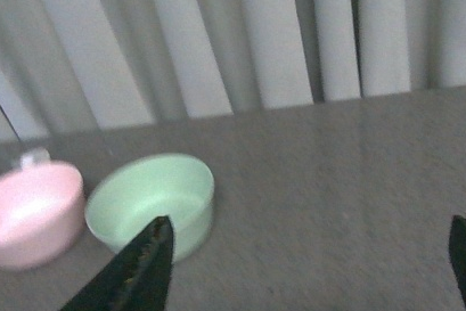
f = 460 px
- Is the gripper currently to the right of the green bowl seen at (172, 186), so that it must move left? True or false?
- True
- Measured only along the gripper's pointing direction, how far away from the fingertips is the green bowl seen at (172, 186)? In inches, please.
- 11.8 inches more.
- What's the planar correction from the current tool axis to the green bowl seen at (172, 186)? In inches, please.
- Move the gripper 3.9 inches to the left and 8.8 inches down.
